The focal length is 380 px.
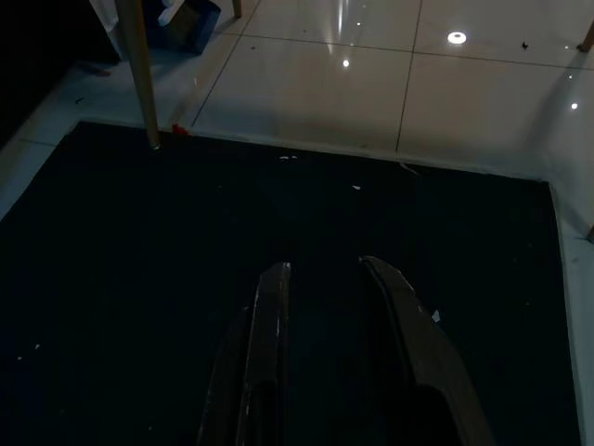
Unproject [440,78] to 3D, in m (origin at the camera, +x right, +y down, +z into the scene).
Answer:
(0.398, -0.392, 1.067)

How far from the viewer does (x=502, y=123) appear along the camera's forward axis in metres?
0.968

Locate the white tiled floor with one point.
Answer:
[370, 84]

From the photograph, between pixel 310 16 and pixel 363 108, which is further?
pixel 310 16

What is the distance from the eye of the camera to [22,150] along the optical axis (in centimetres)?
104.7

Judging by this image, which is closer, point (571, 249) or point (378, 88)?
point (571, 249)

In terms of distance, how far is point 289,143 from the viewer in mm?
984

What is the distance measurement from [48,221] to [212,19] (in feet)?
2.722

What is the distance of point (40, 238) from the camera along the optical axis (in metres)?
0.894

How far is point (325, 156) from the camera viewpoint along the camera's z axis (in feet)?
3.117

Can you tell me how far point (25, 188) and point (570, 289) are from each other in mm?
1270

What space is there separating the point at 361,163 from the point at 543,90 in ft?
1.779

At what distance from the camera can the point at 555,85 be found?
3.338 ft

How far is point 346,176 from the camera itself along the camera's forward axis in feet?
2.997

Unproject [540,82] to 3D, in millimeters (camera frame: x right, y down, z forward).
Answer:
(653, -368, 1029)

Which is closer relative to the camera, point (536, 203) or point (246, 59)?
point (536, 203)

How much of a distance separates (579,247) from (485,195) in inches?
8.12

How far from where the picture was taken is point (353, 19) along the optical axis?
4.063ft
